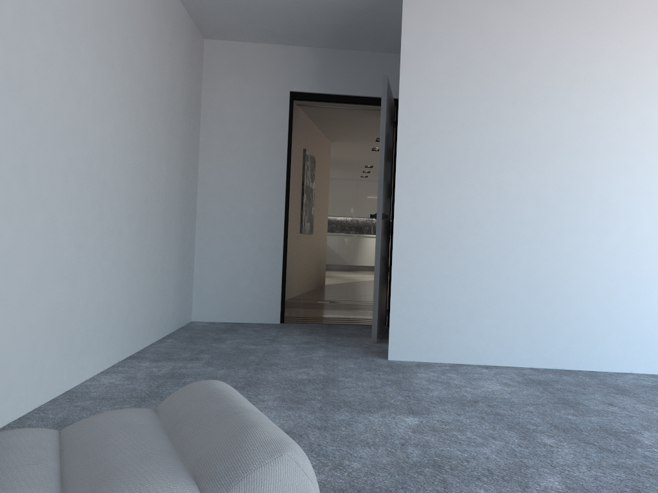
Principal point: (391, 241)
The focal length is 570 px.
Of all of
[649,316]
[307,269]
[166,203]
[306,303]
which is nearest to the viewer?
[649,316]

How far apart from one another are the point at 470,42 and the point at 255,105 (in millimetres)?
2212

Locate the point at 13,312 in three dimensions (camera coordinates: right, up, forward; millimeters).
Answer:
(-1450, -275, 2171)

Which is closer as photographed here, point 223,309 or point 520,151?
point 520,151

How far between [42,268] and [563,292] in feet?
9.36

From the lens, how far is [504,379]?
325 centimetres

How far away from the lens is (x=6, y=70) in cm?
206

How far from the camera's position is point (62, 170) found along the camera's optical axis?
251cm

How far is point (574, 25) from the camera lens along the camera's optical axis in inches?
143

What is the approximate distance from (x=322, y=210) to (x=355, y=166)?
12.3ft

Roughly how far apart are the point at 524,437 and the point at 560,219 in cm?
173

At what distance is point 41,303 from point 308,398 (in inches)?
48.0

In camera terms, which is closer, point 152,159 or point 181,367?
point 181,367

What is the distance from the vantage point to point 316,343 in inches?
163

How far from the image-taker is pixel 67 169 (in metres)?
2.56

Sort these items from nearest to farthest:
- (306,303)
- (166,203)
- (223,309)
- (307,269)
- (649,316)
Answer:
(649,316)
(166,203)
(223,309)
(306,303)
(307,269)

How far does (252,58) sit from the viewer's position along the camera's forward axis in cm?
504

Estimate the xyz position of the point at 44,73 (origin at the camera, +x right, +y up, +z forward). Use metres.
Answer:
(-1.42, 0.69, 2.32)

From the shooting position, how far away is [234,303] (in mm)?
5018

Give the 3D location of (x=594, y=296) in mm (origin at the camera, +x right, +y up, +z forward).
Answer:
(1294, -353, 3596)

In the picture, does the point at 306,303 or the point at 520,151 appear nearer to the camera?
the point at 520,151

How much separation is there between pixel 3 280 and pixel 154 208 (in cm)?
177

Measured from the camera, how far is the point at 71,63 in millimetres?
2547
